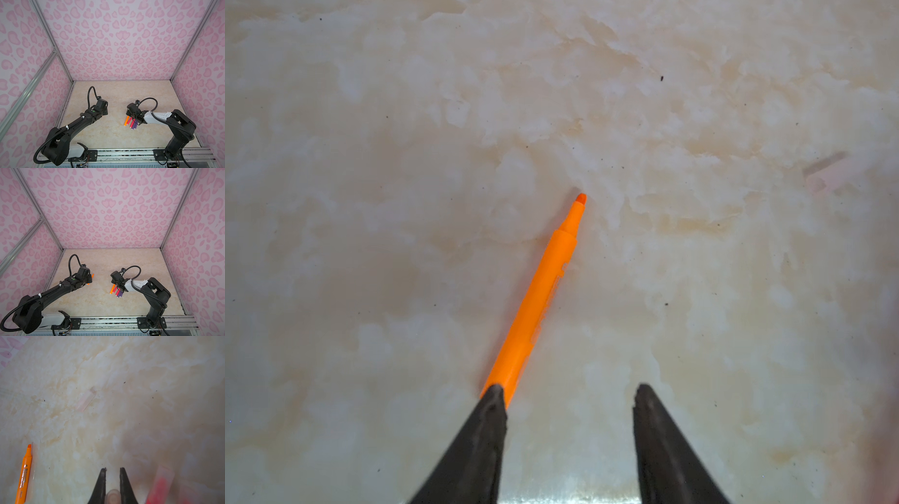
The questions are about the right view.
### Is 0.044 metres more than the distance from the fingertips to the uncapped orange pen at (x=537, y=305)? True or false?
False

